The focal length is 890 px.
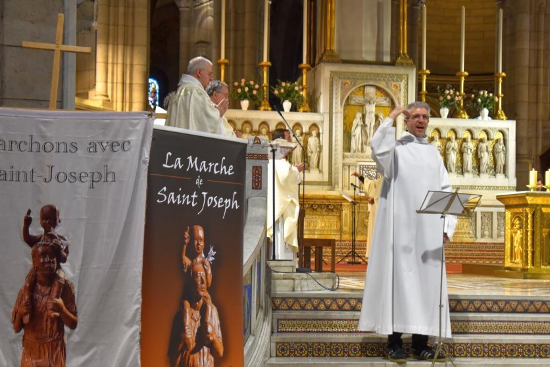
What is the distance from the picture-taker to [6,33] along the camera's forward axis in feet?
18.5

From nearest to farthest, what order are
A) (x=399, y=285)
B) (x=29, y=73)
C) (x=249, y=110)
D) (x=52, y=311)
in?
(x=52, y=311) → (x=29, y=73) → (x=399, y=285) → (x=249, y=110)

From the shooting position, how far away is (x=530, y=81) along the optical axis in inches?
790

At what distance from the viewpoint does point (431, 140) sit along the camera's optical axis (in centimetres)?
1480

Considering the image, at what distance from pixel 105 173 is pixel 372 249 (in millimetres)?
3012

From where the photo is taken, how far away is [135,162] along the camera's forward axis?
4.43m

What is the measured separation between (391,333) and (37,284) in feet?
10.4

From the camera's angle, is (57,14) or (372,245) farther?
(372,245)

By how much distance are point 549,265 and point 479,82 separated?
61.8 ft

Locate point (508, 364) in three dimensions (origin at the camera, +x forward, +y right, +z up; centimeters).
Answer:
(694, 181, -140)

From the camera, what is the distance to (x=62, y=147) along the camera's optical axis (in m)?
4.38

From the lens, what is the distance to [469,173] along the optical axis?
52.4 ft

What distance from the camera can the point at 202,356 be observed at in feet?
16.1

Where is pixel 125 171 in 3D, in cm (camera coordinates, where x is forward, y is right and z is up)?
(441, -74, 6)

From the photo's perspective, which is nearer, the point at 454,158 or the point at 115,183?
the point at 115,183

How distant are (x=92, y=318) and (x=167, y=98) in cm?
290

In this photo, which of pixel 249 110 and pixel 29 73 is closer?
pixel 29 73

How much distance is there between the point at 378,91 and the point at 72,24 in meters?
10.3

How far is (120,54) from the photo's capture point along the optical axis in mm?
19355

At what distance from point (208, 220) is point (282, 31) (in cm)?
2887

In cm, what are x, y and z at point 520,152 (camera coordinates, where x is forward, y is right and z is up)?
(1999, 545, 68)

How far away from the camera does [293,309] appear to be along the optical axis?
7.30 meters

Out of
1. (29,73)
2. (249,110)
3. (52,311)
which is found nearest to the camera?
(52,311)
